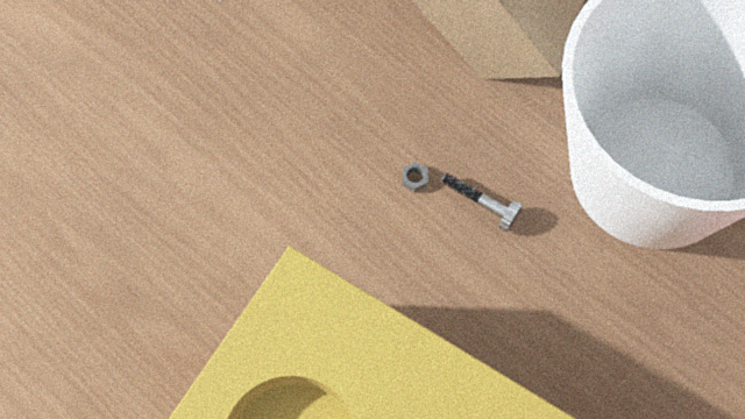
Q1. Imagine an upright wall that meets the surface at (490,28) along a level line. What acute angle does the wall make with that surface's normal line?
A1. 90°

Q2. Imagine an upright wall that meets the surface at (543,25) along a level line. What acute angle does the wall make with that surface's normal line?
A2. 56°

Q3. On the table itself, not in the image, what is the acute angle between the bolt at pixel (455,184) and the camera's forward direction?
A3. 54°

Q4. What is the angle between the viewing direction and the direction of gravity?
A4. 21°

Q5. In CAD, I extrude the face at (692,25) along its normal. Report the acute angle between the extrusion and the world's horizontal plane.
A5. 11°

